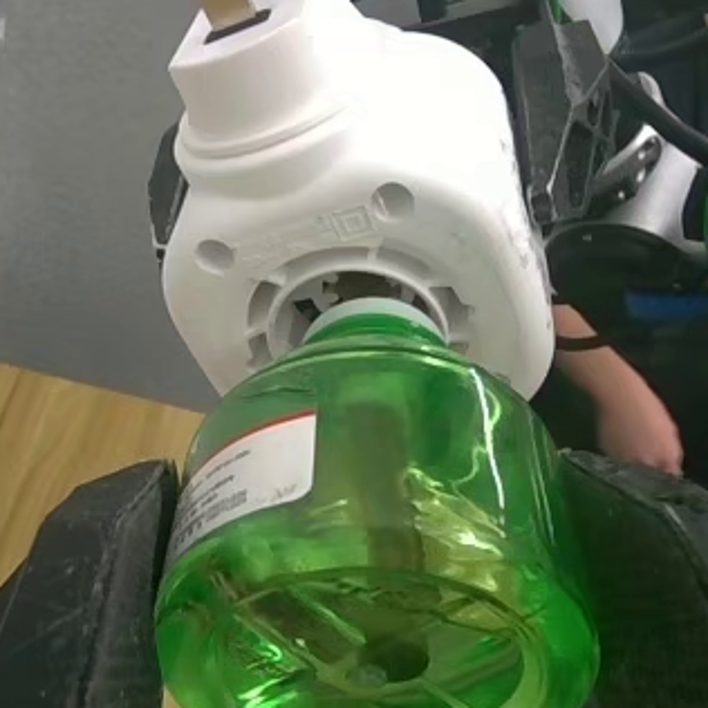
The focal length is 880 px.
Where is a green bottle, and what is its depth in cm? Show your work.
Location: (373, 615)
Edge pixels: (159, 589), (560, 504)
Size in the image = √((560 − 159)² + (589 − 504)²) = 410 px
True size ≈ 3.9 cm
Depth = focal length × true size / size in the image = 880 × 3.9 / 410 = 8.4 cm
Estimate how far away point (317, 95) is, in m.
0.105
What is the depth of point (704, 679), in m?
0.066
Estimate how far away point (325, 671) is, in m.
0.087
